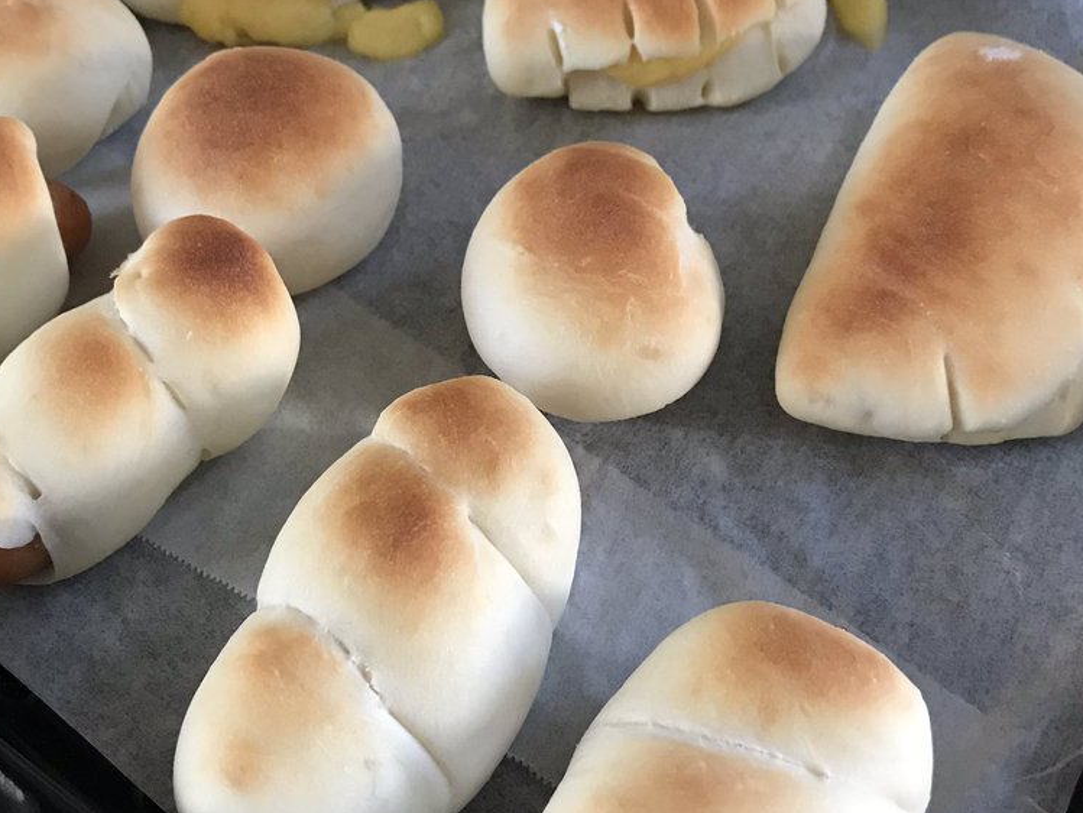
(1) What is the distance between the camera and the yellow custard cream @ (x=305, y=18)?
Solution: 0.485 metres
